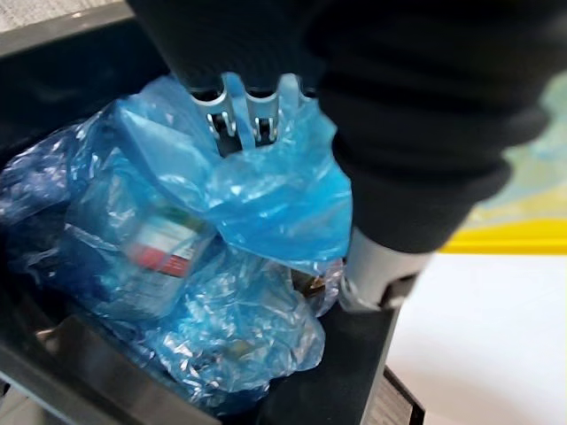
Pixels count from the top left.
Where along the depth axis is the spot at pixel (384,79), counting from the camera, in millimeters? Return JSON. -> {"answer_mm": 48}
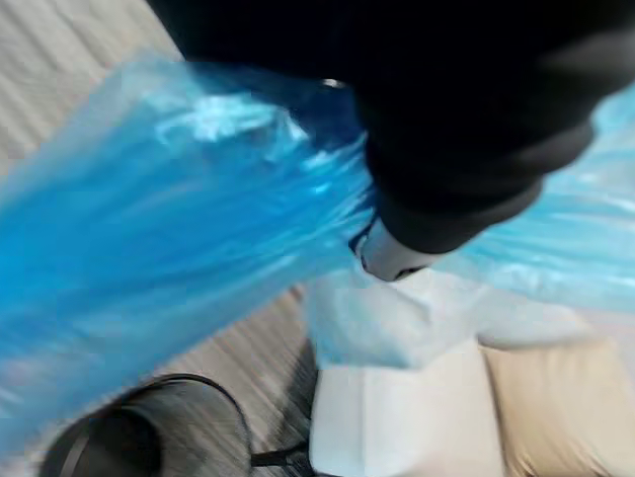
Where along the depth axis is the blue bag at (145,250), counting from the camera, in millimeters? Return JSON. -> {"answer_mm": 120}
